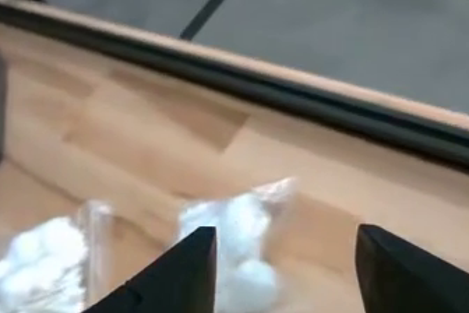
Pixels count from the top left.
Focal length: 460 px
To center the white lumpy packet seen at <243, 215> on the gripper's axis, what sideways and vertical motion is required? left by 1.5 centimetres and down by 6.4 centimetres
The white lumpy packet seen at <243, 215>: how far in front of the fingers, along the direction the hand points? 15.0 centimetres
